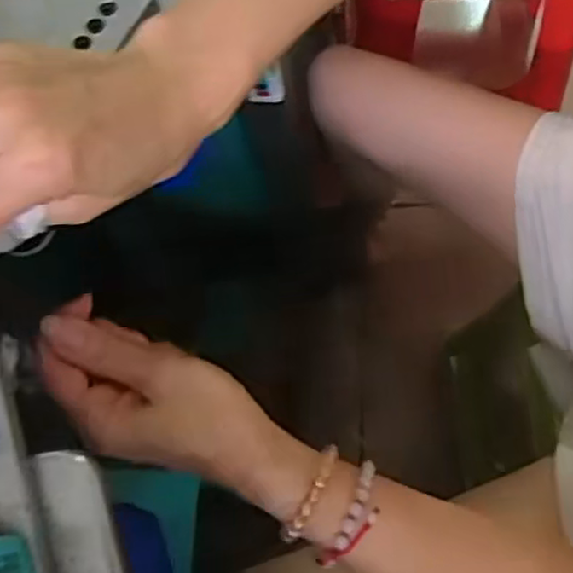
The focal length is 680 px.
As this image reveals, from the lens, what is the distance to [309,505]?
35.4cm

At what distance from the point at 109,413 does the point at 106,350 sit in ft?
0.11

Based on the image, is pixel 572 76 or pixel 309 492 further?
pixel 572 76

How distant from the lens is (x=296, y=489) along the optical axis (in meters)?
0.36

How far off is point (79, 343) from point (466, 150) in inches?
15.16

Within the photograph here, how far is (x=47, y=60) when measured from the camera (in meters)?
0.28

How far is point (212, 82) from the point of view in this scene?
0.30 meters

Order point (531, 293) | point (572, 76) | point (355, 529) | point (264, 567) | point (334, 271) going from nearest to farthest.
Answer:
point (355, 529), point (264, 567), point (531, 293), point (572, 76), point (334, 271)

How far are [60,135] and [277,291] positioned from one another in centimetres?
82.5

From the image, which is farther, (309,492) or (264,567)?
(264,567)

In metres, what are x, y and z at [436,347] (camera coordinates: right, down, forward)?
(0.230, 0.091, 1.019)

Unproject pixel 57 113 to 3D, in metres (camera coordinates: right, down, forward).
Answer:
(-0.082, -0.064, 0.260)

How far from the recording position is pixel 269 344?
1.07 m

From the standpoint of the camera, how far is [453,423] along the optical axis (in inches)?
38.45

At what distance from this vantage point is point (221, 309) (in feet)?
3.49

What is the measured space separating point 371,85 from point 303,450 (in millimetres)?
371

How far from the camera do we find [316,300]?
1.08 meters

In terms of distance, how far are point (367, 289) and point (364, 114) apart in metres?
0.49

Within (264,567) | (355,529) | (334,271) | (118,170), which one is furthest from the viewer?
(334,271)

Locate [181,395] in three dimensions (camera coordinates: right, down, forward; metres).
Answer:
(-0.051, 0.054, 0.362)

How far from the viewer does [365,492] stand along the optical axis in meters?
0.36

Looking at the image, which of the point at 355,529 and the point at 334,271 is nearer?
the point at 355,529

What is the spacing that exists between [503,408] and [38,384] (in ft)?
2.46
